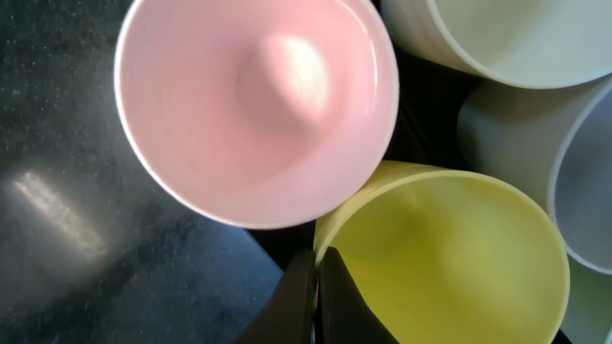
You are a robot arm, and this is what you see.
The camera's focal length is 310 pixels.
How long would a straight line from the spot at (94, 40) to the spot at (131, 274) be? I need it in centimeters.
approximately 13.7cm
Compute the depth of the spot at (163, 231) in camera coordinates. I need it in centimeters.
approximately 18.8cm
Checking: how far is the spot at (244, 261) from the spot at (75, 198)? I need it in centimeters.
approximately 10.6cm
Which one's nearer, the spot at (244, 261) or the spot at (94, 40)?
the spot at (94, 40)
Estimate depth: the spot at (75, 198). I need it in centimeters.
approximately 17.9cm
Between the spot at (163, 231) and the spot at (118, 279), how far is it? I need it in centimeters.
approximately 4.6cm
